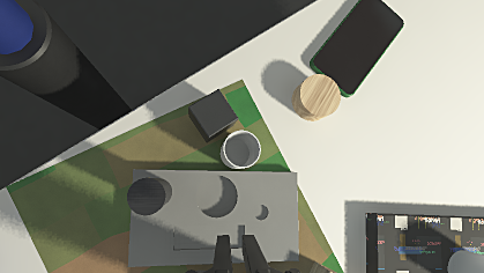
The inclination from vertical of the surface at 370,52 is 90 degrees.
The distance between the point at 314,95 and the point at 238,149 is 113 mm.
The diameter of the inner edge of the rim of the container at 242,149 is 37 mm.
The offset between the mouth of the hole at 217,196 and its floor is 9 mm.
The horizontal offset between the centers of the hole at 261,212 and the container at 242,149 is 75 mm.
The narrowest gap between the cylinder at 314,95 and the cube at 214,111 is 84 mm.
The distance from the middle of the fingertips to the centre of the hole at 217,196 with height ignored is 26 mm.
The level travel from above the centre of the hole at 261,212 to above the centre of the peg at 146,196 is 119 mm.
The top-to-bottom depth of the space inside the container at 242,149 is 39 mm.
